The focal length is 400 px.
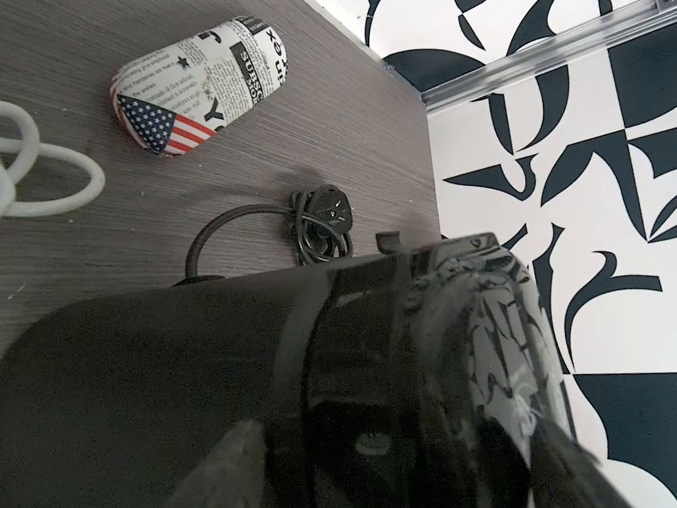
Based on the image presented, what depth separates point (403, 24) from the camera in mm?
560

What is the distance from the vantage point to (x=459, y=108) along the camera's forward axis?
2.338ft

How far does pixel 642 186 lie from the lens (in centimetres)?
52.8

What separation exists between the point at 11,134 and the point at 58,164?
0.026 meters

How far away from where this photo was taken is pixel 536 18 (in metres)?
0.556

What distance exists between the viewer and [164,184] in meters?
0.295

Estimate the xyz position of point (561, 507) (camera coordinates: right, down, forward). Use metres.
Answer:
(0.049, 0.051, 0.086)

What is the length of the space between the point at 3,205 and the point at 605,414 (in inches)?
26.70

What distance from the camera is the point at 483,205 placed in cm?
67.5

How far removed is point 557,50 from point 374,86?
317 mm

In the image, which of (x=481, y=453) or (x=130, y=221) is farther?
(x=130, y=221)

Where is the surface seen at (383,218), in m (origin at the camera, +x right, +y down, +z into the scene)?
(0.064, -0.045, 0.523)

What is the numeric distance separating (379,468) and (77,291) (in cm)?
22.4

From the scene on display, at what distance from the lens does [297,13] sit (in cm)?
44.0

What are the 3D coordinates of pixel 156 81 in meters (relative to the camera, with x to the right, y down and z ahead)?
(-0.113, -0.104, 0.262)

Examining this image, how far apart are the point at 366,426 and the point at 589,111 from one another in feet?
2.204

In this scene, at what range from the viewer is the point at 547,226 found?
23.95 inches

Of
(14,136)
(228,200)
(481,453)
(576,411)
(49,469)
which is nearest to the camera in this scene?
(481,453)

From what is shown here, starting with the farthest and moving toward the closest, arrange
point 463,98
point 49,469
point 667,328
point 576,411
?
1. point 463,98
2. point 576,411
3. point 667,328
4. point 49,469

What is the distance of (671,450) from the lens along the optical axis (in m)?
0.497

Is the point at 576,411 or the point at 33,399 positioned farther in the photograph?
the point at 576,411

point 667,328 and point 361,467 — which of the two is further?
point 667,328

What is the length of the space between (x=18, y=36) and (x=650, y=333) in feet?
2.321
